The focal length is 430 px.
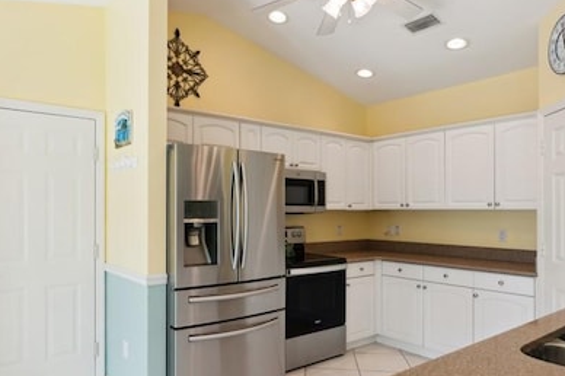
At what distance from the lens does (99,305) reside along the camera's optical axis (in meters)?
3.18

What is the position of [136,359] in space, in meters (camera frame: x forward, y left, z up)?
(2.75, 0.98, -1.15)

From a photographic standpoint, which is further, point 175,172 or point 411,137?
point 411,137

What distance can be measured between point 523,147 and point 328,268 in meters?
1.91

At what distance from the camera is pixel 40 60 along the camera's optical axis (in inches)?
118

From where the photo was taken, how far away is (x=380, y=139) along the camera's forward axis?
187 inches

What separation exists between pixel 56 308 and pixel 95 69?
1812 millimetres

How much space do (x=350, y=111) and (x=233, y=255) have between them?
111 inches

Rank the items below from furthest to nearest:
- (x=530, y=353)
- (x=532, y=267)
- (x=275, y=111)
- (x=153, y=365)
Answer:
1. (x=275, y=111)
2. (x=532, y=267)
3. (x=153, y=365)
4. (x=530, y=353)

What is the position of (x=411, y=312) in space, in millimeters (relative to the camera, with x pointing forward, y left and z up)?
(4088, -1204, -1182)

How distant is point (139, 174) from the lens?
2775 millimetres

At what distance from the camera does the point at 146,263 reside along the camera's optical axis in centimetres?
265

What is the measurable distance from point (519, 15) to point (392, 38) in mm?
928

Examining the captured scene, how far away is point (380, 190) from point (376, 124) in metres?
0.90

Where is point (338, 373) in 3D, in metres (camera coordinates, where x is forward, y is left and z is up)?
(3.54, -0.46, -1.55)

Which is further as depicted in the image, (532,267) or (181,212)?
(532,267)

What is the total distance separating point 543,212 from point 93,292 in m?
3.41

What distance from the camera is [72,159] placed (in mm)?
3109

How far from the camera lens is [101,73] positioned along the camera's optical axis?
3254mm

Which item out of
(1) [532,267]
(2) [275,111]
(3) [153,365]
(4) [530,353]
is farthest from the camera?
(2) [275,111]

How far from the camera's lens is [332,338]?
386 centimetres

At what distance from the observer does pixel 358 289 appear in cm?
416

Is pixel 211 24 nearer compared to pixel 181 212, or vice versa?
pixel 181 212
